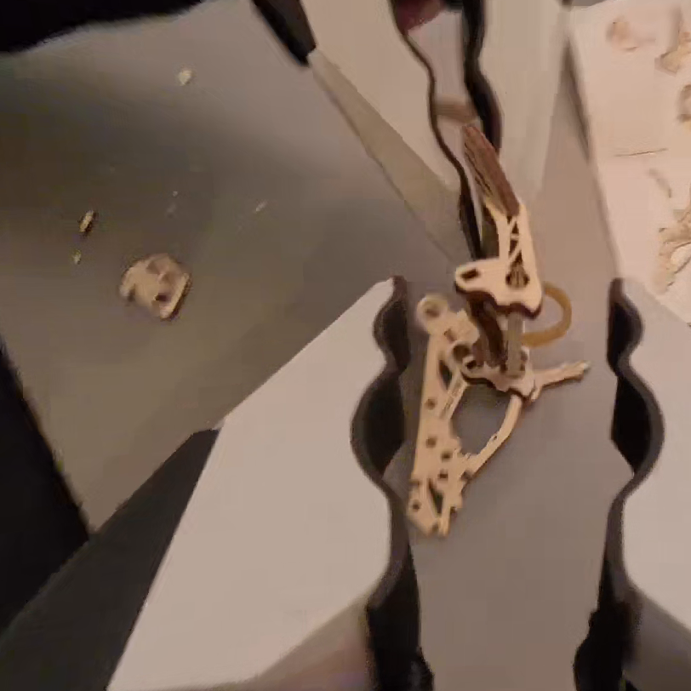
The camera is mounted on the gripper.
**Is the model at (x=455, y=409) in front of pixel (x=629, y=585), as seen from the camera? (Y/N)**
N

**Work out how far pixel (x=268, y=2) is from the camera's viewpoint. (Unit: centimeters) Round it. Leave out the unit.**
16

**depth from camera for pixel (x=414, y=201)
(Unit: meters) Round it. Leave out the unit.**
0.17

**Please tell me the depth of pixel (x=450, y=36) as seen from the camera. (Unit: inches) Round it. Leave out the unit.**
14

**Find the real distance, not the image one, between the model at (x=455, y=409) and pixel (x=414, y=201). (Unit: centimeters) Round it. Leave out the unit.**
13

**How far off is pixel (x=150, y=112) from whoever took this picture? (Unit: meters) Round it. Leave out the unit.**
0.39

